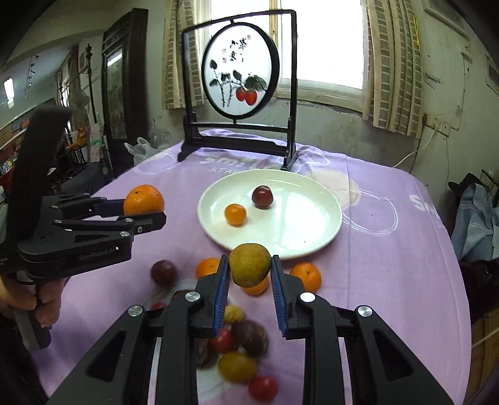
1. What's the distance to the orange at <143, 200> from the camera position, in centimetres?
16.2 cm
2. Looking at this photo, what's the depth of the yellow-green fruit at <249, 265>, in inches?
4.0 in
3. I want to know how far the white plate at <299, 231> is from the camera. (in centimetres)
31.6 cm
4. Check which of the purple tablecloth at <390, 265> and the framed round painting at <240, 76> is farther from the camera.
The framed round painting
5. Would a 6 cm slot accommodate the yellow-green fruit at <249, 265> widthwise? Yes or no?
Yes
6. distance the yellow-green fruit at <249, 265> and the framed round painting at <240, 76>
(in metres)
0.496 m
